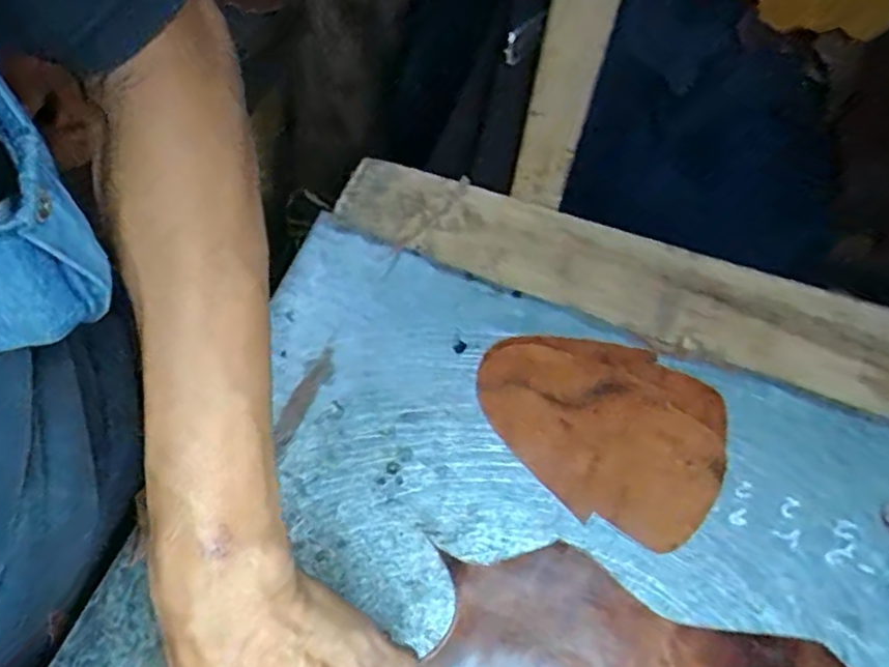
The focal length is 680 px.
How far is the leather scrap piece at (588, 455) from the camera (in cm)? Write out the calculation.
Endpoints: (482, 409), (726, 409)
Real size ≈ 15.6 cm
Apparent size = 726 - 482 = 244 px
Depth = focal length · real size / apparent size = 680 · 15.6 / 244 = 43.5 cm
